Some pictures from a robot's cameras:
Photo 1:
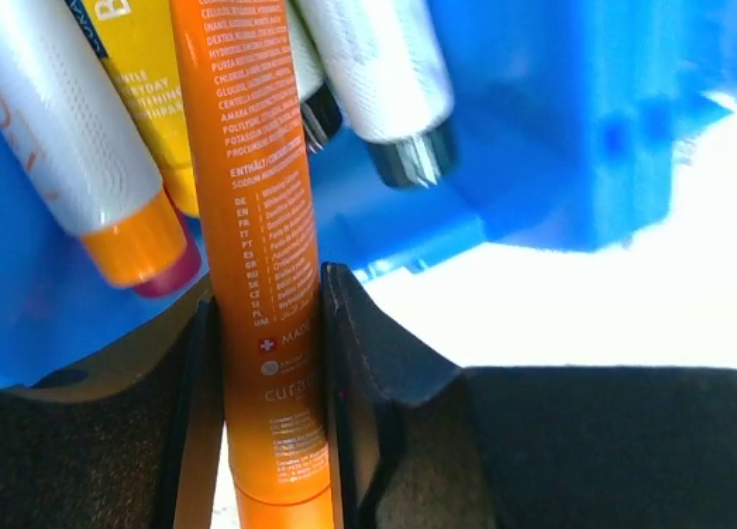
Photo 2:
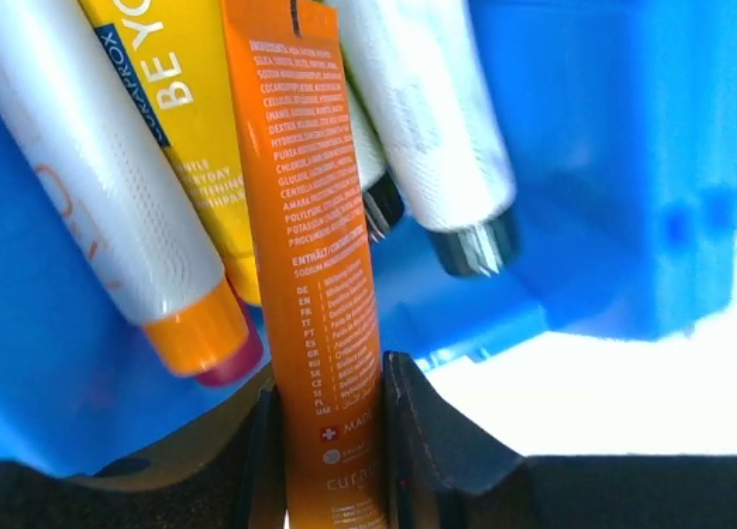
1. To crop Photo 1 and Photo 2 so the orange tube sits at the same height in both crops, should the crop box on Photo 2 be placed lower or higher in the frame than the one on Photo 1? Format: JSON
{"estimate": "lower"}
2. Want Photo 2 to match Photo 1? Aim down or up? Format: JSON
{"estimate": "down"}
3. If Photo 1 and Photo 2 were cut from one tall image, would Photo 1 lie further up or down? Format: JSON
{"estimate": "down"}
